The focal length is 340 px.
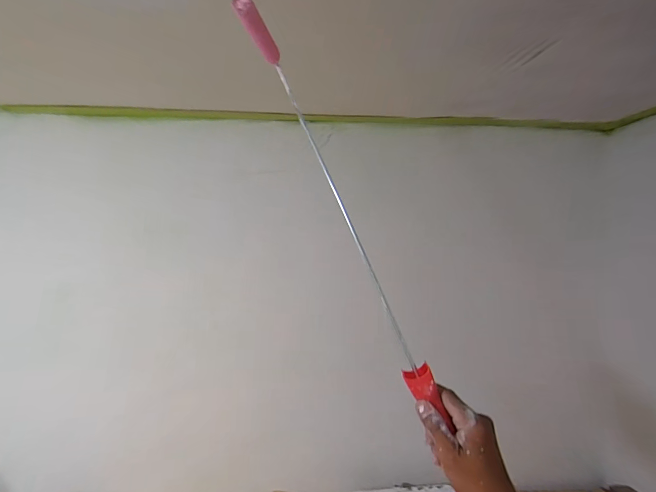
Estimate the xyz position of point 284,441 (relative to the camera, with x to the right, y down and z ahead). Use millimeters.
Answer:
(-136, 595, 1004)

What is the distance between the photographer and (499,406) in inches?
52.76

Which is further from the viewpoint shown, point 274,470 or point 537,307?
point 537,307

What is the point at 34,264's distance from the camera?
1001mm

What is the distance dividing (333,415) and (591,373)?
76.9 cm

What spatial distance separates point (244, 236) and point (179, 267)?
0.810ft

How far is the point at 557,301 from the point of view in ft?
3.733

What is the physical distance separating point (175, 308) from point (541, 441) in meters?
1.325

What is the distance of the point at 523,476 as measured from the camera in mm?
1220

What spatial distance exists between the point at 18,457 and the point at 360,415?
3.312 feet

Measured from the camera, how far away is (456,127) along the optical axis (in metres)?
0.942

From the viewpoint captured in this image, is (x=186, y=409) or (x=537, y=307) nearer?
(x=186, y=409)

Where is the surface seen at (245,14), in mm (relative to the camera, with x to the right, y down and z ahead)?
(-93, -255, 374)

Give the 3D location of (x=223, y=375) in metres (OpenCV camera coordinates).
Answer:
(-0.344, 0.419, 1.058)

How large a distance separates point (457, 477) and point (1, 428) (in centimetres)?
127.6

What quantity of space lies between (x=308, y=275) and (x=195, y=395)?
1.720 feet

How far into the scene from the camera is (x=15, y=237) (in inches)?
38.33

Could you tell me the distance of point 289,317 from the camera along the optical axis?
1109mm

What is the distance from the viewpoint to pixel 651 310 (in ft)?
2.763

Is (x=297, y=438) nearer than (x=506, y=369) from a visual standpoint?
Yes

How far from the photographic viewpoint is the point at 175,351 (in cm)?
106.1
